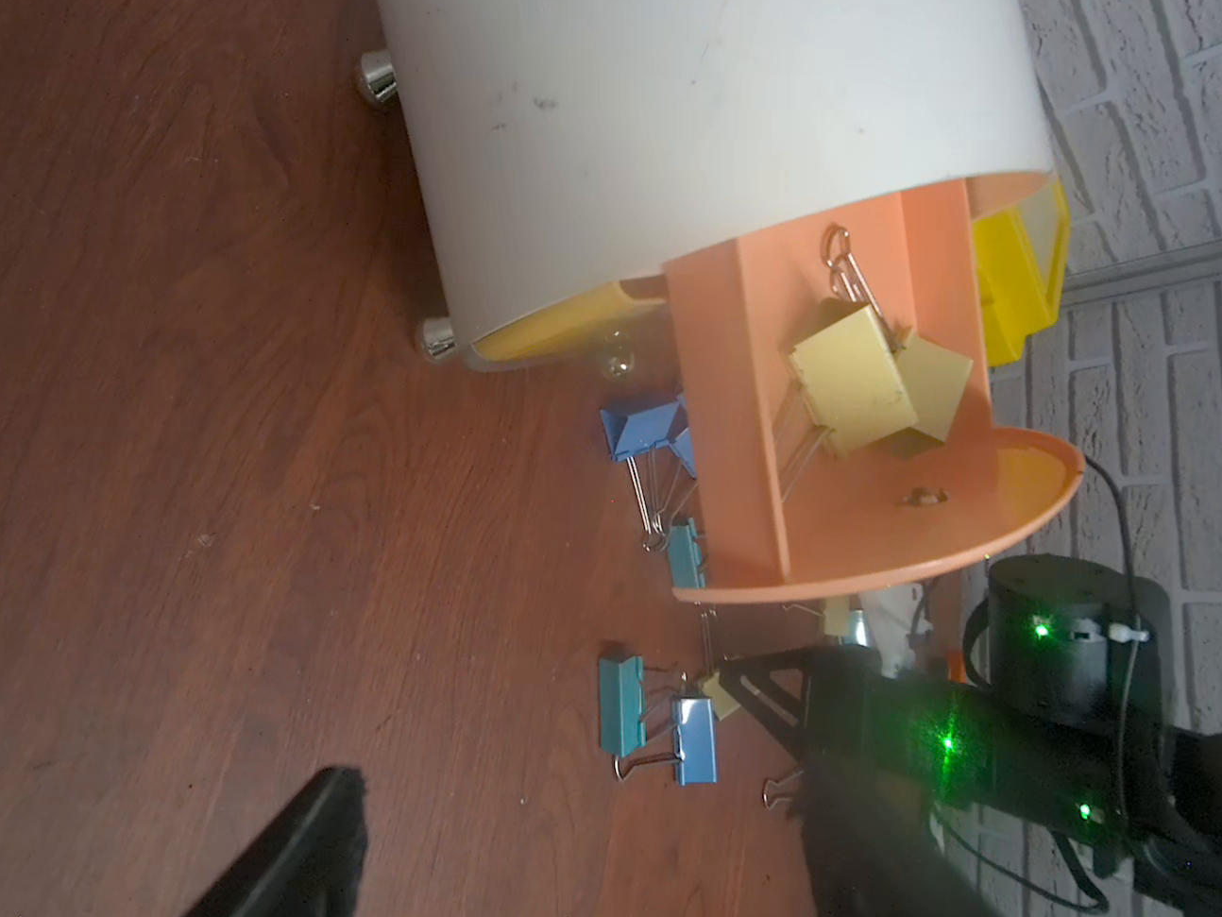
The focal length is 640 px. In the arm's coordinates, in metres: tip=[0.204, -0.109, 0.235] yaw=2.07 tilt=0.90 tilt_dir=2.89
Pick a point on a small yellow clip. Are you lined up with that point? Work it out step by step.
Small yellow clip: at (721, 695)
Spot straight below the gripper: (234, 606)
Offset right in the picture: about 0.312 m
Offset up in the picture: about -0.085 m
Picture right, in the arm's axes = (cos(yaw), sin(yaw)) = (cos(2.07), sin(2.07)) = (-0.479, 0.878)
Picture up, in the arm's axes = (-sin(yaw), cos(yaw)) = (-0.878, -0.479)
Move = offset right * picture right + offset up * picture up = 0.312 * (-0.479, 0.878) + (-0.085) * (-0.878, -0.479) = (-0.075, 0.315) m
Goal = tip + move = (0.204, -0.109) + (-0.075, 0.315) = (0.129, 0.206) m
Distance to move = sqrt((-0.075)^2 + 0.315^2) = 0.324 m
Lined up (within 0.02 m)? 0.324 >= 0.02, so no
